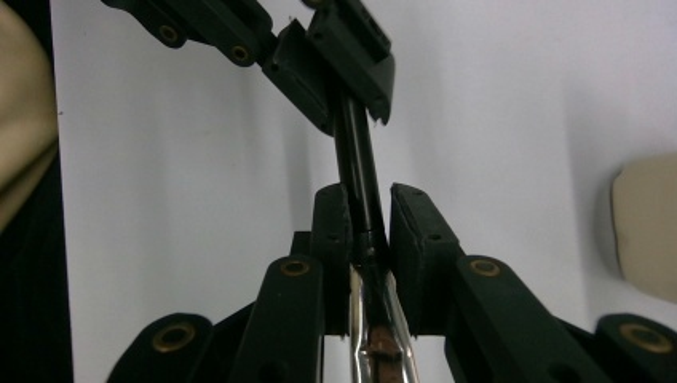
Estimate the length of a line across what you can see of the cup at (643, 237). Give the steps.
True size ≈ 7.2 cm
Edge pixels: (643, 158), (643, 291)
Apparent size = 291 − 158 = 133 px
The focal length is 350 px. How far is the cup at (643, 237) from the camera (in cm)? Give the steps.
Distance = focal length × true size / apparent size = 350 × 7.2 / 133 = 18.9 cm
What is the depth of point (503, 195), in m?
0.200
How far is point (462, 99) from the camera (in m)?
0.200
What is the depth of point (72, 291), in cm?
17.2
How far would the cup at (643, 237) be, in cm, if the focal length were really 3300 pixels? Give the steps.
Distance = focal length × true size / apparent size = 3300 × 7.2 / 133 = 178.6 cm
